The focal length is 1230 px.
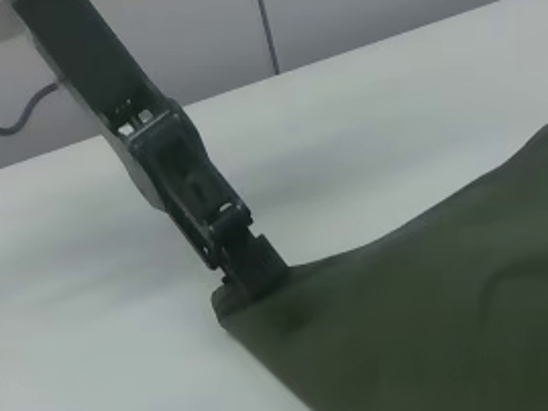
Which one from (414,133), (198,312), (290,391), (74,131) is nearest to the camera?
(290,391)

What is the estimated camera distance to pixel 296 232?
591 mm

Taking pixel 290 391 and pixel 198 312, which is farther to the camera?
pixel 198 312

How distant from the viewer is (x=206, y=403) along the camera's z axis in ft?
1.527

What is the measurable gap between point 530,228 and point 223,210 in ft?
0.421

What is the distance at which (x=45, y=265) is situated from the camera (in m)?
0.627

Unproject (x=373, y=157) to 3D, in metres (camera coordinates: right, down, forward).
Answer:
(0.053, -0.025, 0.656)

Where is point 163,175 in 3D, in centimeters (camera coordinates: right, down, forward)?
(-4.4, -1.2, 49.3)

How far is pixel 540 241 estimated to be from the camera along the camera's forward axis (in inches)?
19.76

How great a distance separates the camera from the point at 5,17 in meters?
0.494

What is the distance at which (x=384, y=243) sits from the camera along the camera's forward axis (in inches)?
21.19

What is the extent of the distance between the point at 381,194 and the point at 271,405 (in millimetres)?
185

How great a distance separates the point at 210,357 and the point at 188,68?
0.393 m

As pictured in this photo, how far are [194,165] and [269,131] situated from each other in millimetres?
242

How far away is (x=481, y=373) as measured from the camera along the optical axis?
1.400ft

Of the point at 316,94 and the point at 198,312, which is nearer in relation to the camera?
the point at 198,312

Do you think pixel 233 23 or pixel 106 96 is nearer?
pixel 106 96

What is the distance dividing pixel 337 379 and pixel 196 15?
1.484ft

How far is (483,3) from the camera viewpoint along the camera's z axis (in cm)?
90.6

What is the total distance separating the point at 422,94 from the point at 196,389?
30.9cm

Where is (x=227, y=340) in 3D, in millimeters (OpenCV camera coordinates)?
(-19, 56, 508)

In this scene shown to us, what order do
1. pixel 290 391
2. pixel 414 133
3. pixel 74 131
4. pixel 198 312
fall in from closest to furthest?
1. pixel 290 391
2. pixel 198 312
3. pixel 414 133
4. pixel 74 131

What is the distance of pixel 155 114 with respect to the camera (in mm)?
492
